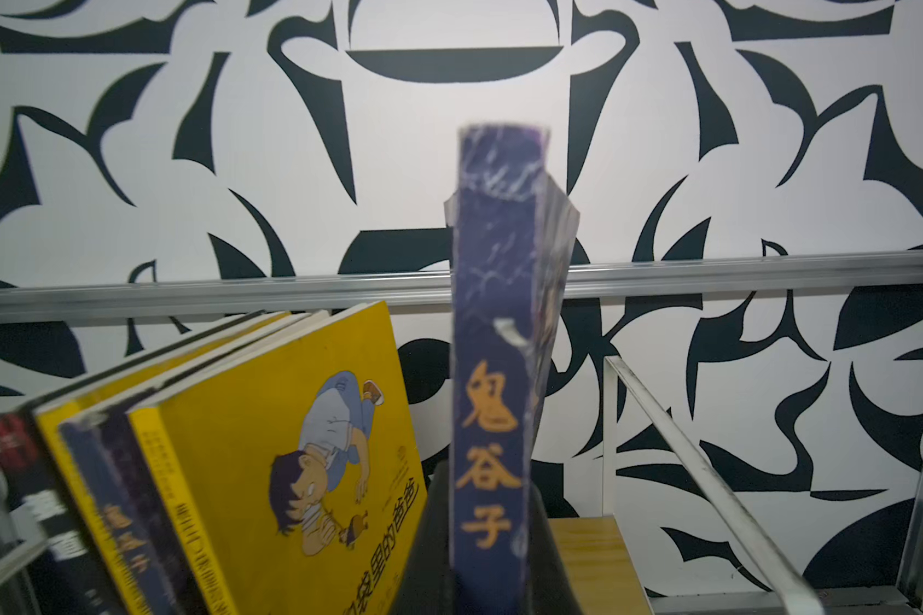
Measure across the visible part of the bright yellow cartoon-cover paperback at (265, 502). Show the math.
Physical span: about 16.1 cm
Endpoints: (180, 537), (415, 441)
Span in the image = sqrt((415 - 180)^2 + (537 - 441)^2) = 254 px
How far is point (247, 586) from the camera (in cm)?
15.9
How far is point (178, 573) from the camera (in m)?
0.148
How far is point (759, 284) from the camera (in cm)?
40.2
